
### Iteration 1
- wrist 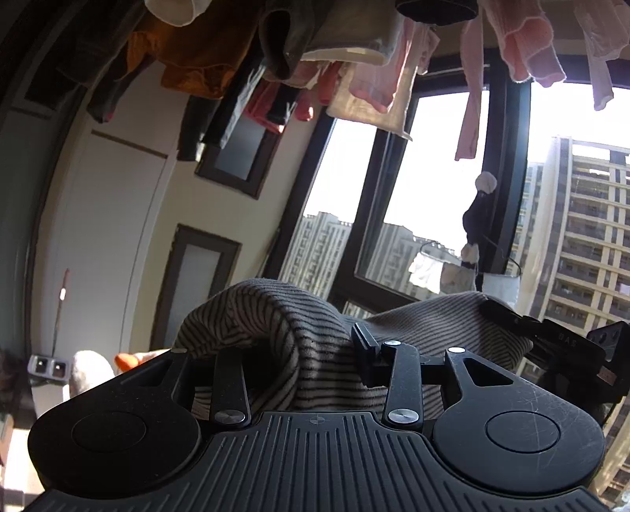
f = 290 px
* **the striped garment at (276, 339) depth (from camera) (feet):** 0.3
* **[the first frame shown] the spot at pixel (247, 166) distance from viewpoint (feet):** 5.6
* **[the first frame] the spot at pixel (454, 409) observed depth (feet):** 0.2

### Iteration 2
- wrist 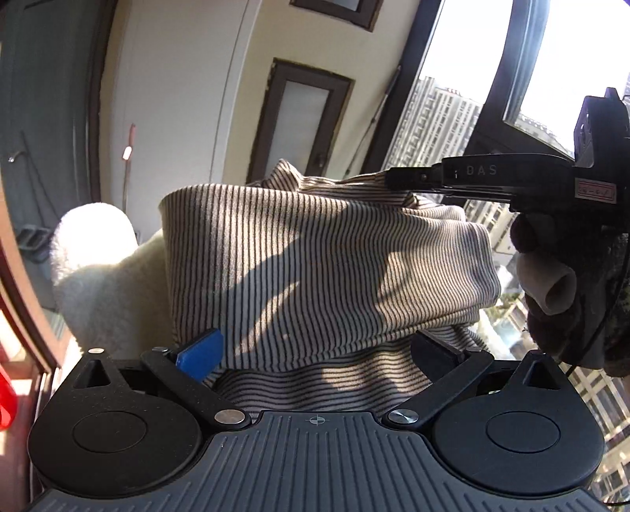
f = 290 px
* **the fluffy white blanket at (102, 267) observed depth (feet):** 0.7

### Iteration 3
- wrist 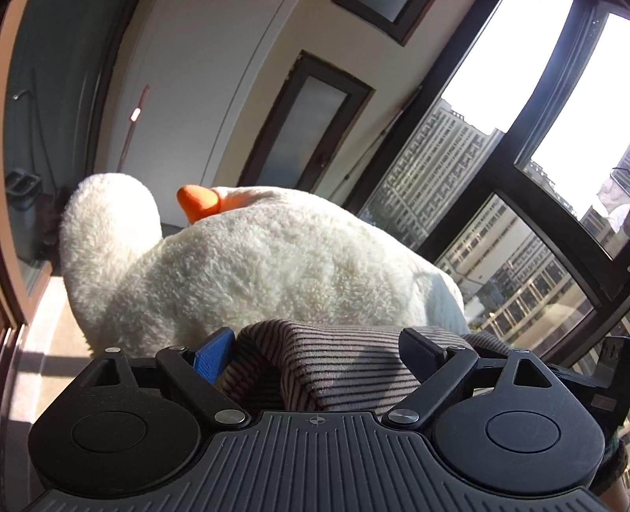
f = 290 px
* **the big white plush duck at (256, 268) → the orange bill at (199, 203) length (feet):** 0.7

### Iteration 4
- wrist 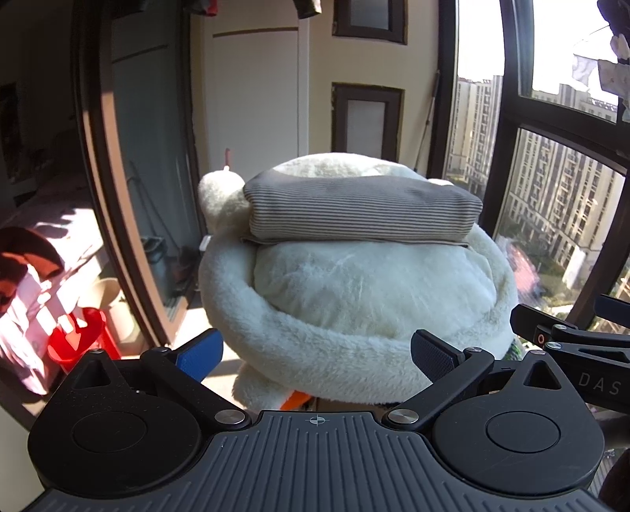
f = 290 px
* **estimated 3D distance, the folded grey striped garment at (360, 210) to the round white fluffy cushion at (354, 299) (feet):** 0.4
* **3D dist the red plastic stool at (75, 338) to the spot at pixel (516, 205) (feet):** 7.0
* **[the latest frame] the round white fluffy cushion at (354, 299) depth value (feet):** 0.9
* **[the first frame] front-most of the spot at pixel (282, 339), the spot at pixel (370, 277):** spot at pixel (282, 339)
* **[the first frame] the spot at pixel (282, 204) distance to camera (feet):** 6.2
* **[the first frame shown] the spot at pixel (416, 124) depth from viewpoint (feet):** 4.2
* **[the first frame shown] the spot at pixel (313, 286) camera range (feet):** 5.7
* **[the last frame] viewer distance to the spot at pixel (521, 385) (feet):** 0.2
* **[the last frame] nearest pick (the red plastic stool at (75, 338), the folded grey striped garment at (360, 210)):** folded grey striped garment
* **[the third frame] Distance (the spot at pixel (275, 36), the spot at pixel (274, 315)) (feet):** 4.4
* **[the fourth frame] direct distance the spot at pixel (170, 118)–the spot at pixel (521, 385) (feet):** 6.1
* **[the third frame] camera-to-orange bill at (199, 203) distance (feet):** 1.2
